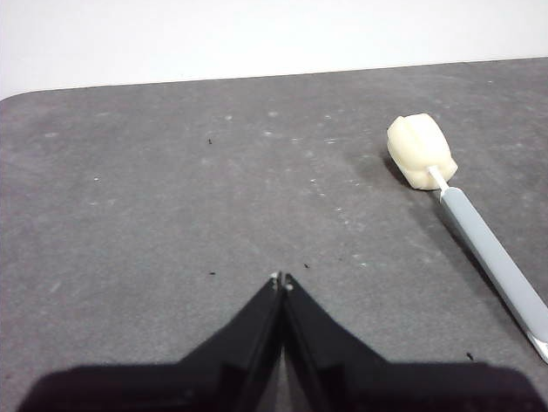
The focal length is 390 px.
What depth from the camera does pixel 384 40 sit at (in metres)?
0.73

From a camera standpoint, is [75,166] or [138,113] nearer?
[75,166]

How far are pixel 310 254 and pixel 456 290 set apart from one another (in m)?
0.11

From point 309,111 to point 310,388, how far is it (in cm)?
53.6

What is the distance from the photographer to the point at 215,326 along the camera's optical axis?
25.9 centimetres

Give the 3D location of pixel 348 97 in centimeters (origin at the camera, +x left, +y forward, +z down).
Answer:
(-11.8, 63.0, -17.3)

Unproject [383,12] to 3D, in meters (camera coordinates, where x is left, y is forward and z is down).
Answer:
(-0.196, 0.707, -0.345)

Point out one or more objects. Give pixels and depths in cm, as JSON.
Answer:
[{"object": "cup brush", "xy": [471, 224], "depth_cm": 30.9}]

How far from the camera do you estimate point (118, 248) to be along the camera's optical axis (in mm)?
329

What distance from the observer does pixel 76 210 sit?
0.38m

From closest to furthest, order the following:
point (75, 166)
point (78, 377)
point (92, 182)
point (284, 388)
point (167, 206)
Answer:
1. point (78, 377)
2. point (284, 388)
3. point (167, 206)
4. point (92, 182)
5. point (75, 166)

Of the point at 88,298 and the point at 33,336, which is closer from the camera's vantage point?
the point at 33,336

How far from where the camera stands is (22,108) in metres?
0.63

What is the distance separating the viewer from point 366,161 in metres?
0.45

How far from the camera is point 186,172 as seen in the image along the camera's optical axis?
43.7cm

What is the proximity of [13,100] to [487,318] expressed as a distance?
0.74 metres

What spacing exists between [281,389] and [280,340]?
0.398 feet

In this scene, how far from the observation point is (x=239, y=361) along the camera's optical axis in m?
0.08
